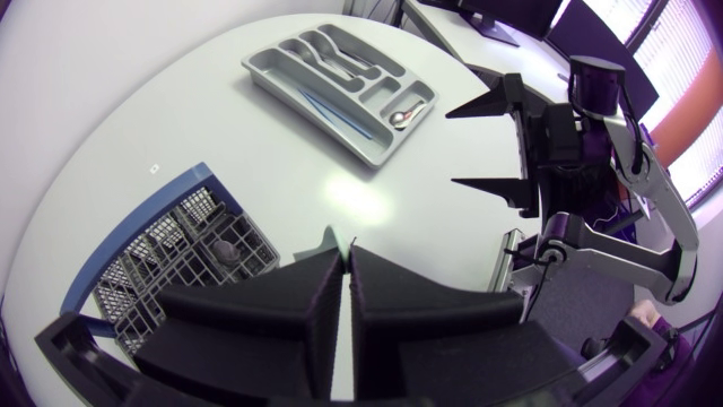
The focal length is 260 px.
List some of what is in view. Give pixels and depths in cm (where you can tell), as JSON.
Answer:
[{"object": "spoon", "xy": [226, 254], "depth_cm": 21.1}, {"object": "grey drawer organizer", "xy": [282, 84]}, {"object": "grey mesh cutlery basket", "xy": [148, 271]}]

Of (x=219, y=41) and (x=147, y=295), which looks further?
(x=219, y=41)

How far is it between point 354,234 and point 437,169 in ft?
0.719

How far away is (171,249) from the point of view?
0.216 meters

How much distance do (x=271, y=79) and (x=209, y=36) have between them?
14.80 inches

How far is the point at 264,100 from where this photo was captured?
0.484 meters

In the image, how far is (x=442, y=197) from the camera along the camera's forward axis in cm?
45.5

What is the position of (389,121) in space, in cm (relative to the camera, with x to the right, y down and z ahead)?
(7.9, -12.9, 51.3)

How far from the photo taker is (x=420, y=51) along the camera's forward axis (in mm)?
703

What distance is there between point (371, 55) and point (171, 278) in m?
0.611

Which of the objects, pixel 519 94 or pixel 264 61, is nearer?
pixel 519 94

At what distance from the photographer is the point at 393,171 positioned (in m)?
0.461

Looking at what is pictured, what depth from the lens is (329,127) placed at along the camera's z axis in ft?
1.391

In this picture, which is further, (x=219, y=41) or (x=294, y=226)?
(x=219, y=41)

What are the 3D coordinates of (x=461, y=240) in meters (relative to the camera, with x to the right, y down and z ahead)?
(0.197, 0.100, 0.421)

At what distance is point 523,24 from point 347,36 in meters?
1.057

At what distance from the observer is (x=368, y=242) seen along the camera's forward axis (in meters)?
0.387

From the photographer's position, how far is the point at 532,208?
22.1cm
